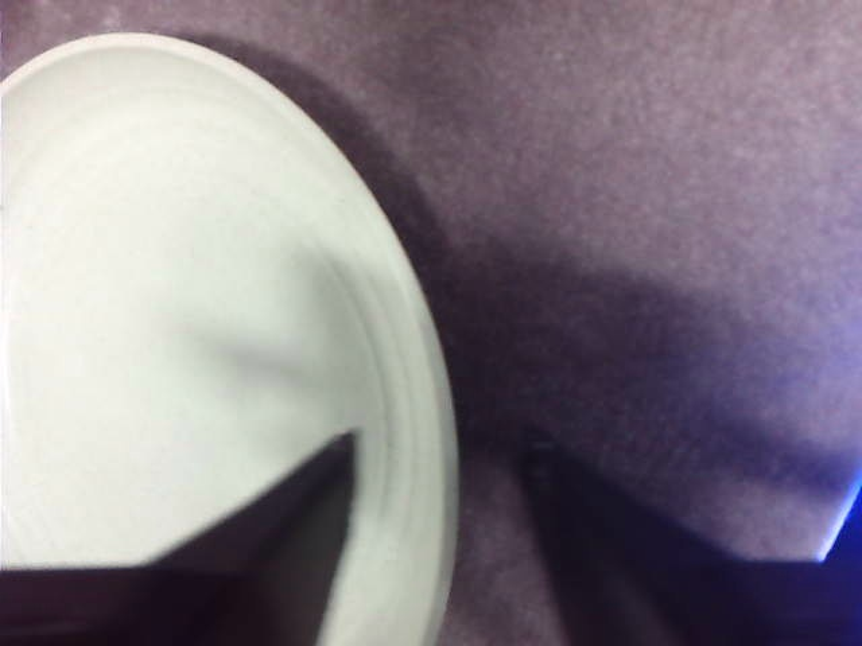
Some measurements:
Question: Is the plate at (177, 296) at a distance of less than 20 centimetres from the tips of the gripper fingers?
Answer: Yes.

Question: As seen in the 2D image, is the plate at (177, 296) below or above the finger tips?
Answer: Above.

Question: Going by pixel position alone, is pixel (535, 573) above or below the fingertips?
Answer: Below.

